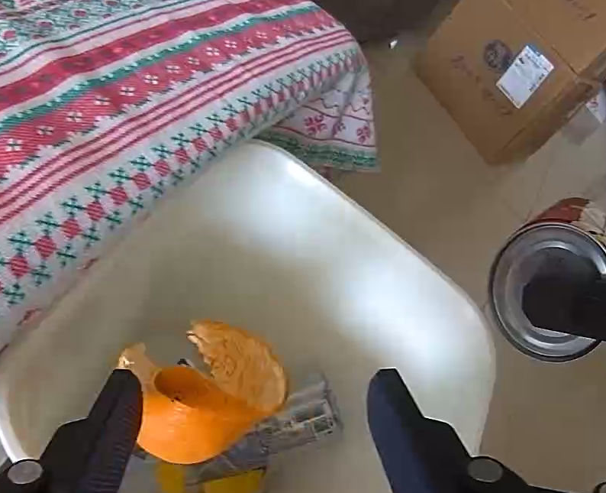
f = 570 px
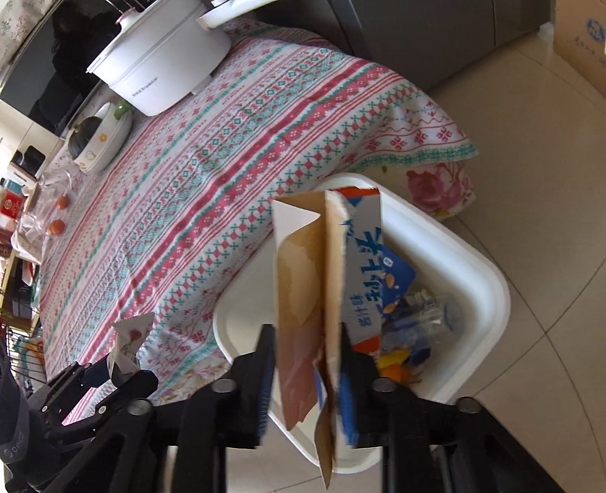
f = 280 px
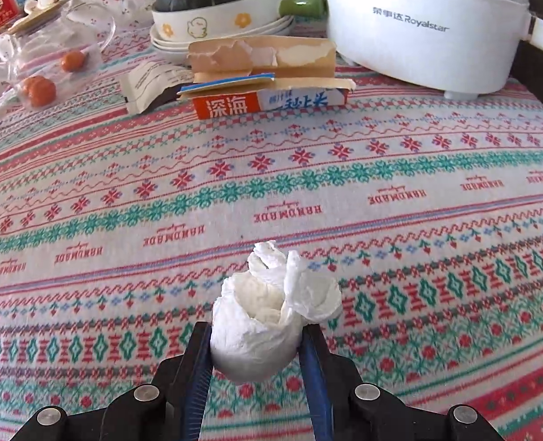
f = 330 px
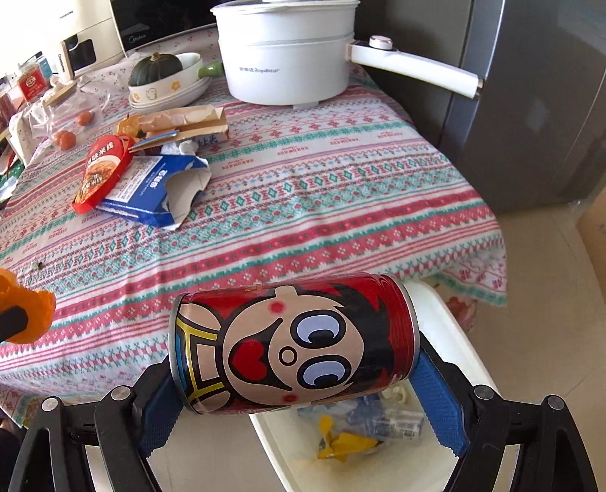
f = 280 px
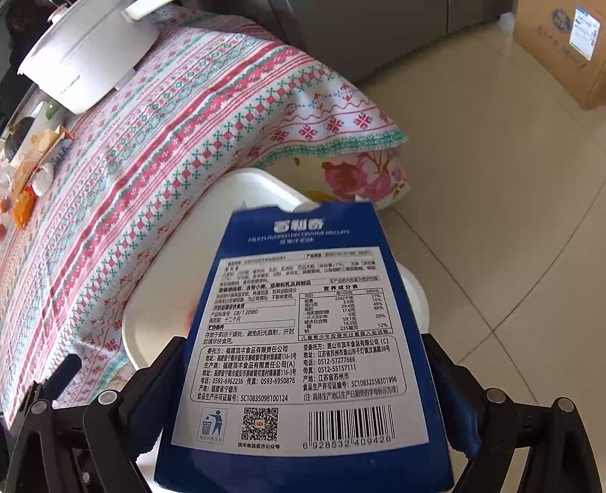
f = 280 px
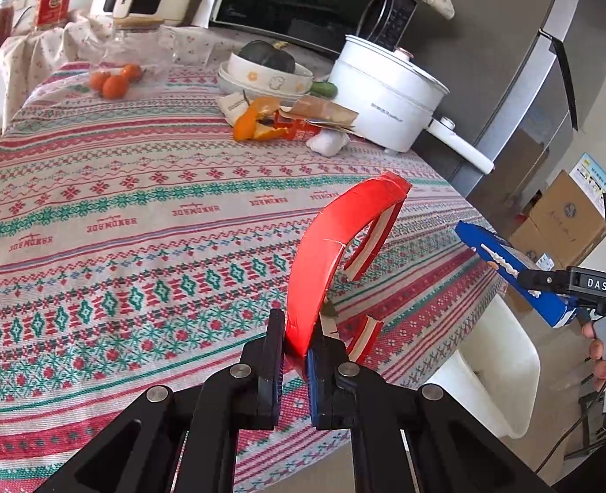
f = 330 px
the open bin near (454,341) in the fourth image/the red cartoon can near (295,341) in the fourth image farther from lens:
The open bin.
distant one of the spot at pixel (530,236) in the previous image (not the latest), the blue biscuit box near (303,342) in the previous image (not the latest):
The spot at pixel (530,236) in the previous image (not the latest).
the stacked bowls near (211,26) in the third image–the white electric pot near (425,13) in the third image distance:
19.7 cm.
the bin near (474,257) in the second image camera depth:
19.9 cm.
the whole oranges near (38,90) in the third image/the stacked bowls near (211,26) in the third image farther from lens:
The whole oranges.
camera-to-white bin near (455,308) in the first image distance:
29.5 cm.
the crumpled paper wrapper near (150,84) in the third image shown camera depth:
29.0 cm.
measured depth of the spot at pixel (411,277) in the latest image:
25.6 cm.
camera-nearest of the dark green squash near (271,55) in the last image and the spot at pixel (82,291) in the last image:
The spot at pixel (82,291) in the last image.
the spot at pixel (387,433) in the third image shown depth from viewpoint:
5.1 cm.
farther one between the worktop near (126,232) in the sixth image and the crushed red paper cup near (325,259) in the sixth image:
The worktop.
